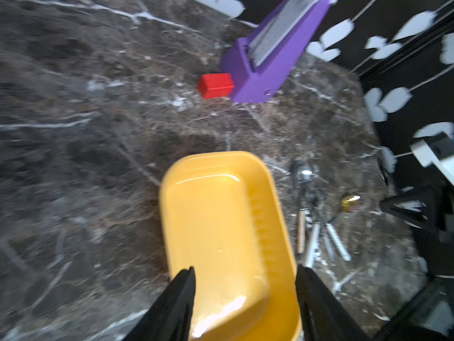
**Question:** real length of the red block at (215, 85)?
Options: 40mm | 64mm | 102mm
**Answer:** 64mm

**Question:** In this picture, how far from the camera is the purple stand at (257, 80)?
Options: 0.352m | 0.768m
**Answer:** 0.352m

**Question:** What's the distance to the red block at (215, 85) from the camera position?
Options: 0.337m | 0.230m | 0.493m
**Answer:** 0.337m

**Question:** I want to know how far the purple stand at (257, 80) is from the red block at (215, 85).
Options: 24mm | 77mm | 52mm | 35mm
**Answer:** 77mm

